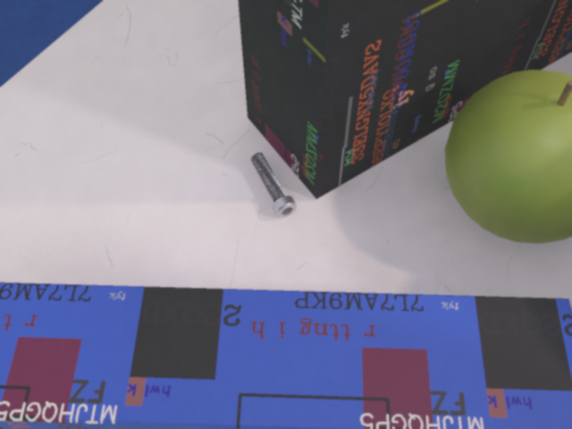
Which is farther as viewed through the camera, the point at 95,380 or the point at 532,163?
the point at 532,163

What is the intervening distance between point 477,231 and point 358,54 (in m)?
0.10

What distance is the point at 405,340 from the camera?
205mm

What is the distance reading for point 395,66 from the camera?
0.779 feet

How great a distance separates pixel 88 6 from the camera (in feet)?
5.17

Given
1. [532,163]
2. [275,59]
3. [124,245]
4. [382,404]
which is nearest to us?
[382,404]

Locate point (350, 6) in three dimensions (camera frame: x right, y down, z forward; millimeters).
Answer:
(19, -62, 198)

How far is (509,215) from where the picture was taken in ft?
0.77

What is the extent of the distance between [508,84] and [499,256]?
0.223 feet

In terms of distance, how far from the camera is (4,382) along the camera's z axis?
0.651ft

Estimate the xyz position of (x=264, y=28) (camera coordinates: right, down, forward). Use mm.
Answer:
(-7, -66, 237)

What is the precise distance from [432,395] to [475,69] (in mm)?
142

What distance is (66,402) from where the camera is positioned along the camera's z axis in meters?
0.20

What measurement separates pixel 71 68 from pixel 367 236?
16.4 cm

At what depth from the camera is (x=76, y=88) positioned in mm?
312

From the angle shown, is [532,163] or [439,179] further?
[439,179]

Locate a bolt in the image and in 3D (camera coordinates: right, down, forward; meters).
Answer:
(273, 187), at (-0.005, -0.011, 0.273)

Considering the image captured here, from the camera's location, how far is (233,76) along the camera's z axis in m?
0.32
